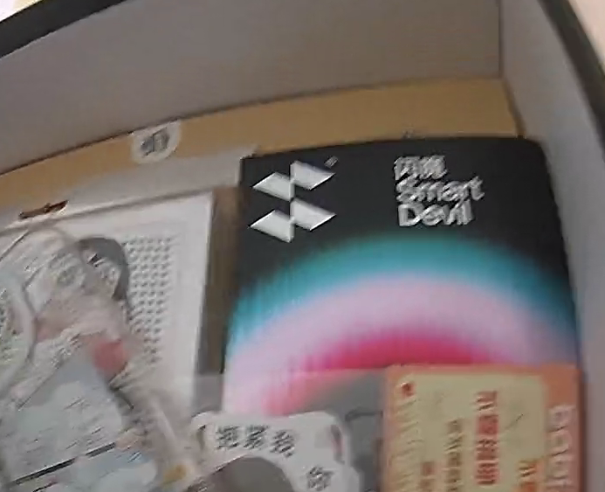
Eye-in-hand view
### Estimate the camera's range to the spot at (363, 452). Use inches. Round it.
5 in, roughly.

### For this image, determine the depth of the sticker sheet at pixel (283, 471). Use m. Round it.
That's 0.14 m.

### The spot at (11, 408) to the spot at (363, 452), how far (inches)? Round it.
approx 5 in

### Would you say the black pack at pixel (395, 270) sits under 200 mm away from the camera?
Yes

